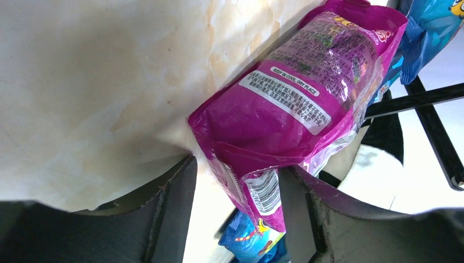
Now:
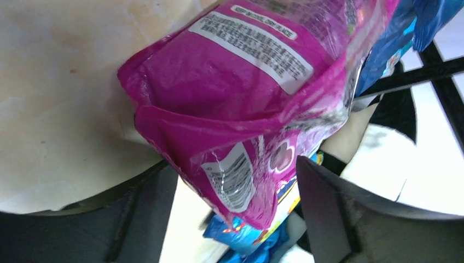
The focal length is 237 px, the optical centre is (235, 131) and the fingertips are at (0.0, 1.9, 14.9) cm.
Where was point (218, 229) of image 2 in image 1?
[232, 237]
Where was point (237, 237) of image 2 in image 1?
[246, 246]
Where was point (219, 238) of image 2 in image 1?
[231, 246]
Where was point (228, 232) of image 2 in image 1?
[240, 240]
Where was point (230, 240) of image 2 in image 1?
[240, 249]
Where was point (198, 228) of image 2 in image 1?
[213, 237]
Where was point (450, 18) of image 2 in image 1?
[430, 59]
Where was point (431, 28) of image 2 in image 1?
[416, 67]
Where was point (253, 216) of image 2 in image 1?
[279, 219]
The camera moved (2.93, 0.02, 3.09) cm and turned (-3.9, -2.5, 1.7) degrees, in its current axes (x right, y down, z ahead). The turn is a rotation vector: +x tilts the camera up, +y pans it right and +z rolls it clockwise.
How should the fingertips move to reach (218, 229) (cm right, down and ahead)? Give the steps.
Match in image 1: (232, 237)
Lens distortion: small
Corrected for the turn = (232, 237) rotated by (3.9, 2.5, -1.7) degrees = (245, 218)
Shift in x = 245 - 218 = 27 px
Pixels from centre = 245 - 235 = 10 px
Depth = (focal length * move right - pixels from centre * move ahead) / shift = (237 * 2.93 - 10 * 3.09) / 27 = (694.41 - 30.9) / 27 = 663.51 / 27 = 24.6 cm
Right of the camera = (x - centre x) * depth / focal length = (218 - 235) * 24.6 / 237 = -1.8 cm
Down from the camera = (y - centre y) * depth / focal length = (229 - 131) * 24.6 / 237 = 10.2 cm
From the fingertips = (right, down, depth) - fingertips = (-1.8, 10.2, 24.6) - (0.0, 1.9, 14.9) = (-1.8, 8.3, 9.7) cm
Would closing now pinch that exact spot? no
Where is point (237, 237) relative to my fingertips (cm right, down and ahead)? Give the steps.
Match in image 1: (246, 246)
Lens distortion: small
Corrected for the turn = (246, 246) rotated by (3.9, 2.5, -1.7) degrees = (259, 226)
Shift in x = 259 - 237 = 22 px
Pixels from centre = 259 - 235 = 24 px
Depth = (focal length * move right - pixels from centre * move ahead) / shift = (237 * 2.93 - 24 * 3.09) / 22 = (694.41 - 74.16) / 22 = 620.25 / 22 = 28.2 cm
Right of the camera = (x - centre x) * depth / focal length = (237 - 235) * 28.2 / 237 = 0.2 cm
Down from the camera = (y - centre y) * depth / focal length = (237 - 131) * 28.2 / 237 = 12.6 cm
From the fingertips = (right, down, depth) - fingertips = (0.2, 12.6, 28.2) - (0.0, 1.9, 14.9) = (0.2, 10.7, 13.3) cm
Would closing now pinch that exact spot? no
